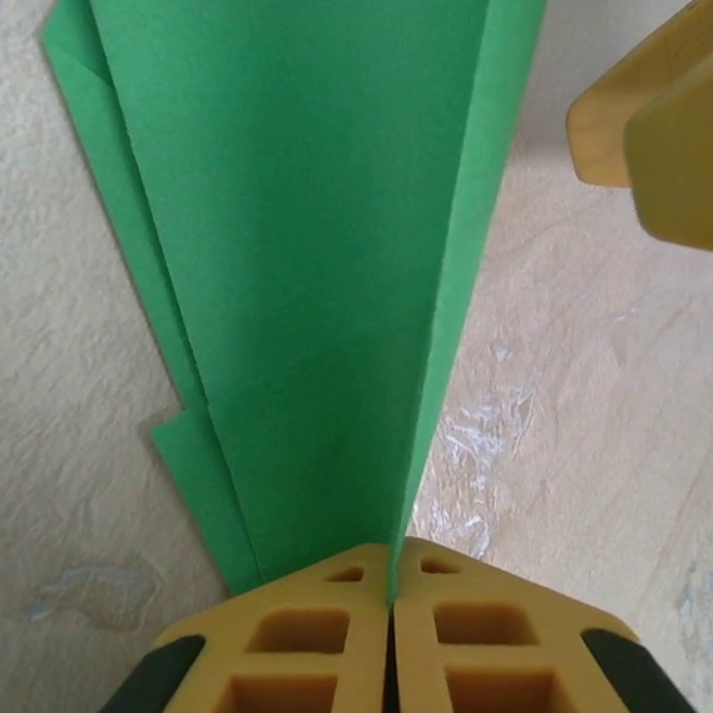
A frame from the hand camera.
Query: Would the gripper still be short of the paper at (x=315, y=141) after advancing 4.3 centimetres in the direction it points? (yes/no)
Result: no
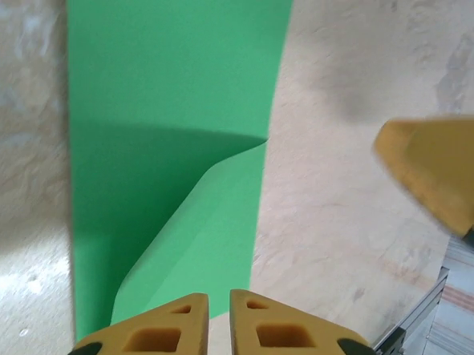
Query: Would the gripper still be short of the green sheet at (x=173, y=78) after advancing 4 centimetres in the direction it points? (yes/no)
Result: yes
